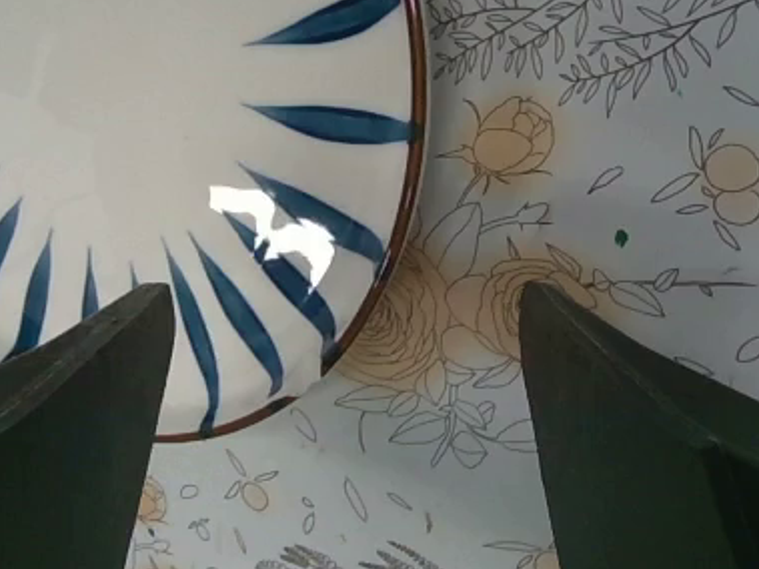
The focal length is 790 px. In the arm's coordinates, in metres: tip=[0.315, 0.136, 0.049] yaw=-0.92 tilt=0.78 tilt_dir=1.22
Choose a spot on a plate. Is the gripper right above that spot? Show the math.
Plate: pixel (131, 43)
Where the gripper would land: (403, 262)
Gap right in the image ≈ -0.082 m
Gap up in the image ≈ 0.045 m
Image right, in the arm's axes = (cos(yaw), sin(yaw)) = (cos(-0.92), sin(-0.92)) = (0.606, -0.796)
Image up, in the arm's axes = (-sin(yaw), cos(yaw)) = (0.796, 0.606)
Move = gap right × image right + gap up × image up = -0.082 × (0.606, -0.796) + 0.045 × (0.796, 0.606) = (-0.014, 0.093) m
Goal = tip + move = (0.315, 0.136) + (-0.014, 0.093) = (0.301, 0.229) m
Distance to move = √((-0.014)² + 0.093²) = 0.094 m
Lined up (within 0.02 m)? 0.094 ≥ 0.02, so no
